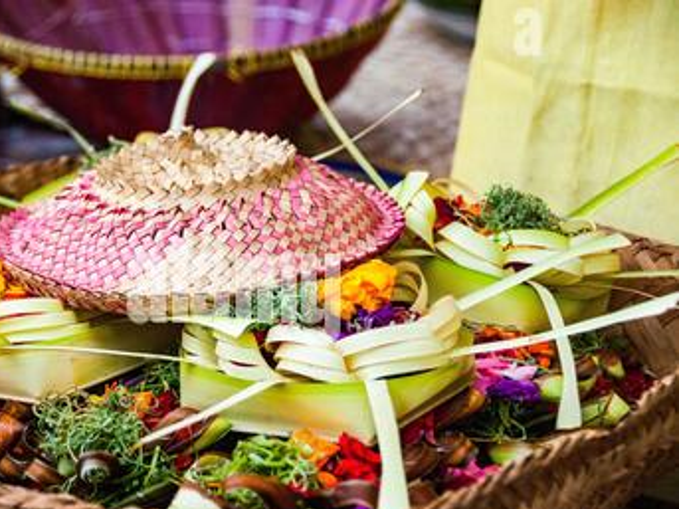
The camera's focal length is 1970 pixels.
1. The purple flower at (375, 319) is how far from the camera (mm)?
808 millimeters
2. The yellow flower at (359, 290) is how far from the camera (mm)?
814 millimeters
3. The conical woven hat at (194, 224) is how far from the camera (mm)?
831 millimeters
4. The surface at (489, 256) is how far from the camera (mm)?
872 millimeters
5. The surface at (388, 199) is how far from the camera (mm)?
905 millimeters
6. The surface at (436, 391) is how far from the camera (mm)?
800 millimeters
